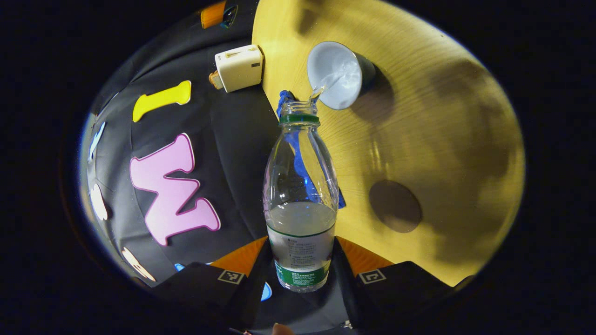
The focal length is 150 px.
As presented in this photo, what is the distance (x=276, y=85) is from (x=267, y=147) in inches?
9.82

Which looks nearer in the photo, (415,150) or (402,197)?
(415,150)

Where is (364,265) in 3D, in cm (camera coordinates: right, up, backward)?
(4.3, -7.3, -7.5)

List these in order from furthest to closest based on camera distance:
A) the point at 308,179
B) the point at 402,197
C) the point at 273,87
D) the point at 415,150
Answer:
the point at 273,87, the point at 402,197, the point at 415,150, the point at 308,179

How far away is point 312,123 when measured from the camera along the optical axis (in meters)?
0.096

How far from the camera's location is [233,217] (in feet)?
1.338

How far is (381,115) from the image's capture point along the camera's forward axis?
0.462 ft

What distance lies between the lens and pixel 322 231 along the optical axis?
96mm

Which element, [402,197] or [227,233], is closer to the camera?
[402,197]

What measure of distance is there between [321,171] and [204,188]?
17.03 inches

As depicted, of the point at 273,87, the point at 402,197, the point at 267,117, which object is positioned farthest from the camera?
the point at 267,117

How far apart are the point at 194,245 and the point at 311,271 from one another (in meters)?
0.453

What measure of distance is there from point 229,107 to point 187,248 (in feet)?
1.948

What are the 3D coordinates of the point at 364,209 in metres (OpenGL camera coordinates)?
(0.114, -0.079, -0.249)

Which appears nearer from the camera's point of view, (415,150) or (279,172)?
(279,172)

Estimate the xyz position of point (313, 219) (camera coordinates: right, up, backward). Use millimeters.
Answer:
(7, -36, -93)

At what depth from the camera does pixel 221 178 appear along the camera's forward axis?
1.384 ft

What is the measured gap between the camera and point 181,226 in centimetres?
32.3

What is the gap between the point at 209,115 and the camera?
0.441 meters

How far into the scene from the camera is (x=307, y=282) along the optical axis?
0.100m

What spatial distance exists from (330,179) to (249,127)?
489mm

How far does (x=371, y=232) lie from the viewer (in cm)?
25.0

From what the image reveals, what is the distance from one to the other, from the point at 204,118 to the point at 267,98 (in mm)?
273
